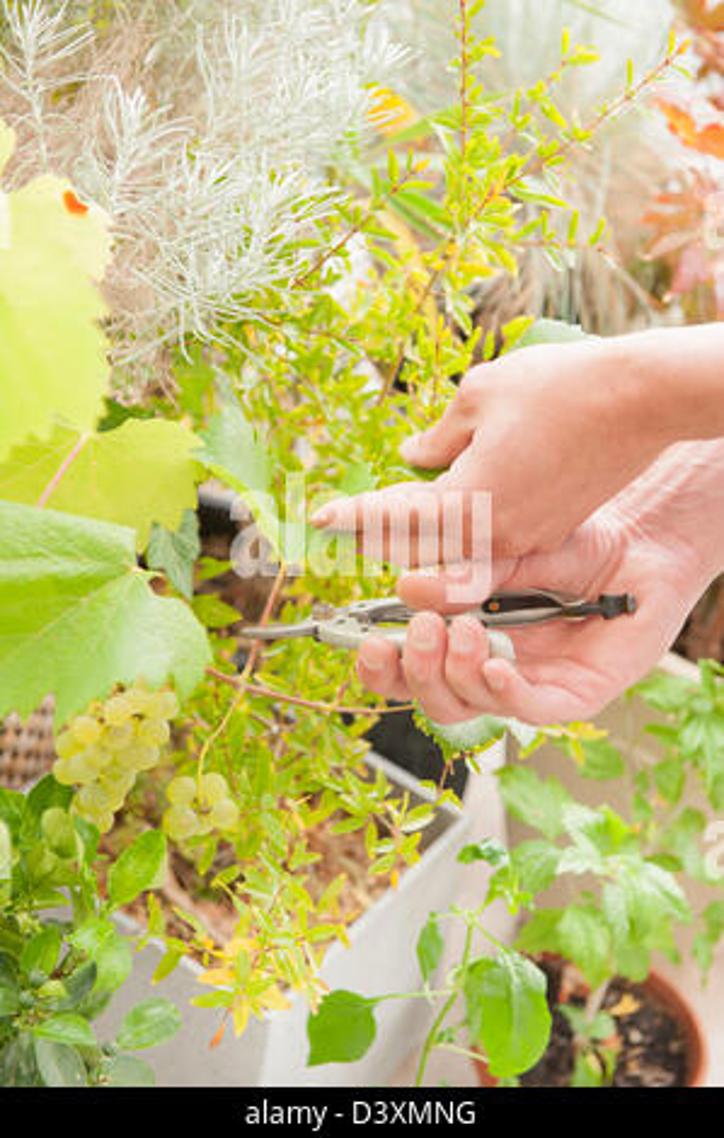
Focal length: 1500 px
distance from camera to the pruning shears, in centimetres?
71.6 centimetres
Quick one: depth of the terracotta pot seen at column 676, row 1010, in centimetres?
101.7 centimetres
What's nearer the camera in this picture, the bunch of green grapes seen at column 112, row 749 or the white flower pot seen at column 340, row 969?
the bunch of green grapes
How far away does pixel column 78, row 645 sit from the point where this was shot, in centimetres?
57.6 centimetres
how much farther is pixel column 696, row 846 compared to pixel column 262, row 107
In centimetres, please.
31.2 centimetres
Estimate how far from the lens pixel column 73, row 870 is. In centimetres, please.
62.2 centimetres
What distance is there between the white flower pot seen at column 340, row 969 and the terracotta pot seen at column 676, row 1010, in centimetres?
35.0 centimetres
